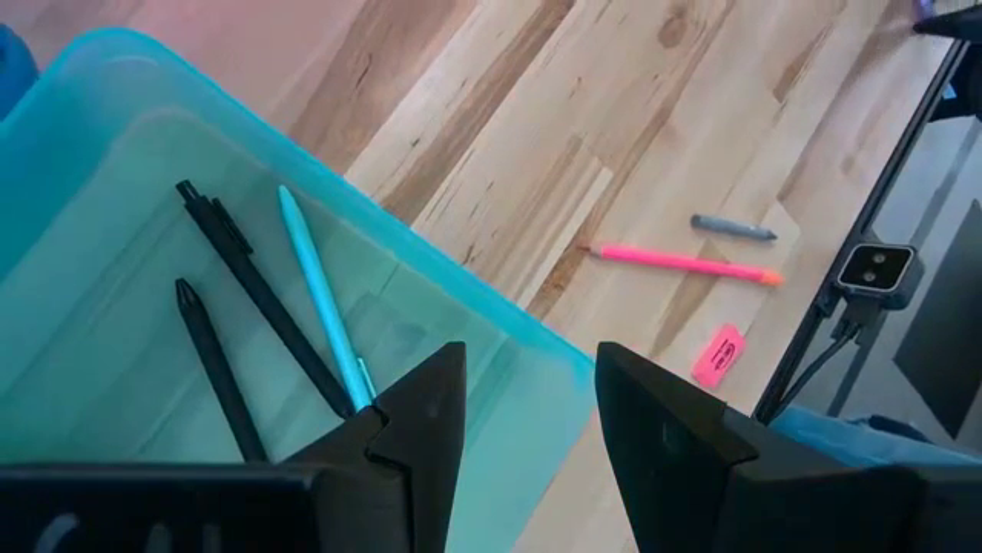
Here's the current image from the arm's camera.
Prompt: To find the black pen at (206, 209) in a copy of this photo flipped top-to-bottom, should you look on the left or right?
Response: left

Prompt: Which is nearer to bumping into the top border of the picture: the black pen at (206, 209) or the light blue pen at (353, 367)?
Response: the black pen

